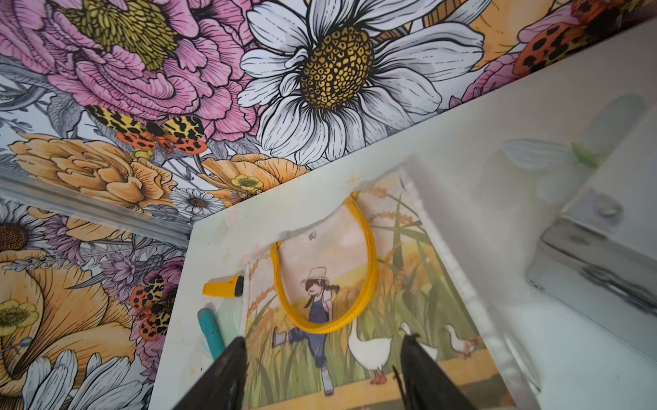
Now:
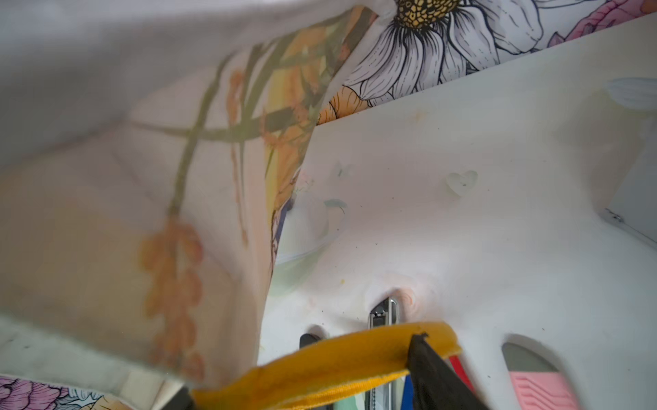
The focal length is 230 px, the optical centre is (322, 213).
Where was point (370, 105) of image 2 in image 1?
[308, 168]
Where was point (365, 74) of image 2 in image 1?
[296, 146]
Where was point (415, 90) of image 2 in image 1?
[347, 152]
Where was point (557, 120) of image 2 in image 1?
[470, 181]
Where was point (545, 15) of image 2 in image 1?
[439, 86]
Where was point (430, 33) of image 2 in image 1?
[345, 109]
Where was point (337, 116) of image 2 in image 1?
[279, 181]
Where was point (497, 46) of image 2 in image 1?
[407, 111]
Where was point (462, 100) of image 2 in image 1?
[388, 162]
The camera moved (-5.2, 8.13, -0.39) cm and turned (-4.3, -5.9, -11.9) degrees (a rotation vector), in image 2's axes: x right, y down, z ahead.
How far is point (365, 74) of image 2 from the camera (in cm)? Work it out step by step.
Match in image 1: (296, 146)
Lens distortion: small, but non-square pixels can throw off triangulation
Depth by eye ≈ 38.8 cm
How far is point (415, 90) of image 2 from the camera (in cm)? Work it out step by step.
Match in image 1: (347, 152)
Lens distortion: small, but non-square pixels can throw off triangulation
Depth by eye ≈ 39.5 cm
